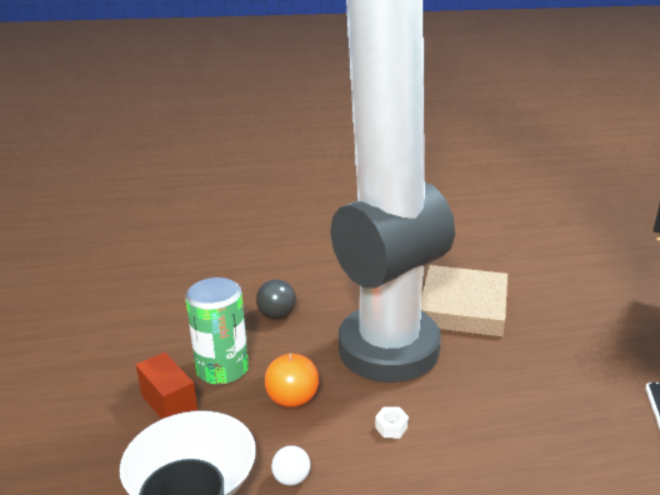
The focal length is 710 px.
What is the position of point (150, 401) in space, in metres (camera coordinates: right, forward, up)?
(-0.213, 0.858, -0.185)

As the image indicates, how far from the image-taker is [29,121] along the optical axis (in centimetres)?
175.6

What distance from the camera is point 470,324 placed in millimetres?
970

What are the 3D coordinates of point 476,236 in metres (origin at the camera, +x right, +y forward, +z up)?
(0.257, 1.221, 0.018)

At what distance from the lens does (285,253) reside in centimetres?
118.2

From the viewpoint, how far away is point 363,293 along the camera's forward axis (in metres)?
0.881

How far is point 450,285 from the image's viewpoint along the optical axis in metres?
1.032

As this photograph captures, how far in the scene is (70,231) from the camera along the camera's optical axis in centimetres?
126.0

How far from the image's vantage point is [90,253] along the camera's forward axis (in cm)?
119.3

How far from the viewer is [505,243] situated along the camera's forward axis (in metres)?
1.200

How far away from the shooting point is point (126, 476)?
28.32 inches

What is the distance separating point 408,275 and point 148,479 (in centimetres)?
37.7

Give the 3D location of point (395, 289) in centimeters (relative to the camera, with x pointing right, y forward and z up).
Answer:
(8.0, 85.1, -5.1)
